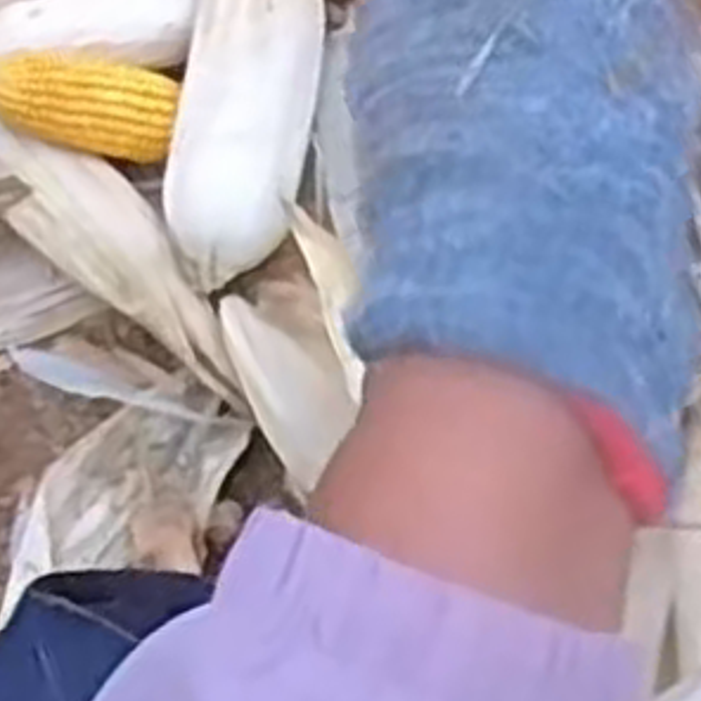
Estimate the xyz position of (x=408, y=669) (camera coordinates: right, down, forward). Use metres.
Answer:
(0.009, 0.051, 0.257)

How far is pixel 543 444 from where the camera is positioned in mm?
277

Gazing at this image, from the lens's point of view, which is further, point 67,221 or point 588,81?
point 67,221

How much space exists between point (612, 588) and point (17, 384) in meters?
0.621

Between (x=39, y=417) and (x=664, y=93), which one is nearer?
(x=664, y=93)

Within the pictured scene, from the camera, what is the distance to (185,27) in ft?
2.844

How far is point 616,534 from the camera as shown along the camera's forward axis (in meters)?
0.287

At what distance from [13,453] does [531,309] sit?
63.0cm

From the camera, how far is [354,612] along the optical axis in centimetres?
26.0

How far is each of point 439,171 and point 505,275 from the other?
23 millimetres

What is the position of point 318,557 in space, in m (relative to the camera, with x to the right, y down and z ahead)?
(-0.006, 0.035, 0.266)

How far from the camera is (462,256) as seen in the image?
0.271 m

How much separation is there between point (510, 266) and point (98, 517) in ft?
1.975

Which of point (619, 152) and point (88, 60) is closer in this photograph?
point (619, 152)

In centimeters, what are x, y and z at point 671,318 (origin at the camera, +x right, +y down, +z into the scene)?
(5.8, -0.6, 28.6)

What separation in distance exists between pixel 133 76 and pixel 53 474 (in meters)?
0.225

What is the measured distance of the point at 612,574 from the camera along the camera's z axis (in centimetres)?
28.8

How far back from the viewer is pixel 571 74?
0.270 meters

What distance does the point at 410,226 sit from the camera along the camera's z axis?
0.914 feet

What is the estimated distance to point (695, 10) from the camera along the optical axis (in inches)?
11.81

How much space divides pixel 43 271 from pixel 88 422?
0.101m
